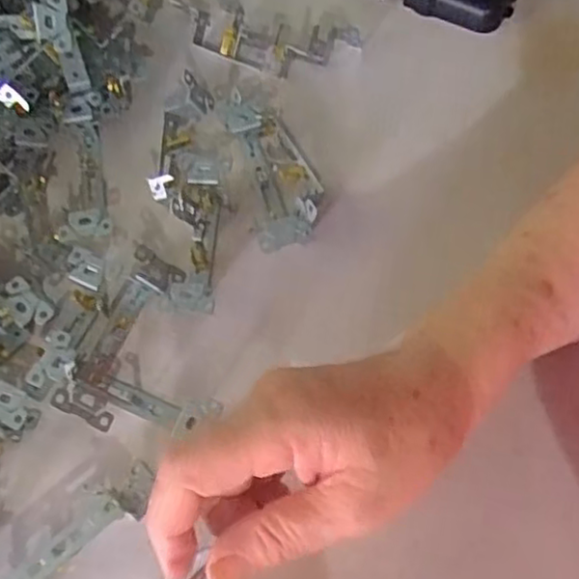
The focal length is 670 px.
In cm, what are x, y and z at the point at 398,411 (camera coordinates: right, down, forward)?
(4.3, 4.9, 26.0)

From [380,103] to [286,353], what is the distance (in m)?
0.194

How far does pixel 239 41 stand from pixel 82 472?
29.9 centimetres

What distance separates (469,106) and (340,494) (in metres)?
0.315

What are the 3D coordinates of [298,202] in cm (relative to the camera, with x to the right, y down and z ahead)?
(0.6, -5.2, 40.4)

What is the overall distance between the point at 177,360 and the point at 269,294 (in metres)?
0.066

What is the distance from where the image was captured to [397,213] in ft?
1.391

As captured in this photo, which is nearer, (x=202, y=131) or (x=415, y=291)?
(x=415, y=291)

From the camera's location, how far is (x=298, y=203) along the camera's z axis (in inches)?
15.91

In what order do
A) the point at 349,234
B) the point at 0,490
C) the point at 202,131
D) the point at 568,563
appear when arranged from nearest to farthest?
the point at 568,563, the point at 0,490, the point at 349,234, the point at 202,131

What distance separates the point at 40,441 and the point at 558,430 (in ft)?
0.952

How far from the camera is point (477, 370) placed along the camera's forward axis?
28.6 centimetres

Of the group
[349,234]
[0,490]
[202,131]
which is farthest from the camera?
[202,131]

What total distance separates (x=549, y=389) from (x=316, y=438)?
0.604 feet

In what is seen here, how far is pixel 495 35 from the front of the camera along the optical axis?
1.564ft

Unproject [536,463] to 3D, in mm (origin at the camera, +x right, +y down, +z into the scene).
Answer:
(135, 95, 353)

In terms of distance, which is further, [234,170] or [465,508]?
[234,170]

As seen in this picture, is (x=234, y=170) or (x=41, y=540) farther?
(x=234, y=170)

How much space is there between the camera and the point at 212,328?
394 millimetres

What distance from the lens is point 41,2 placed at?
421mm

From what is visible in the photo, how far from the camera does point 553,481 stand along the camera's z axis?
1.146 feet

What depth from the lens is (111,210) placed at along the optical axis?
430mm

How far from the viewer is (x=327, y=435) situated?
0.251 metres
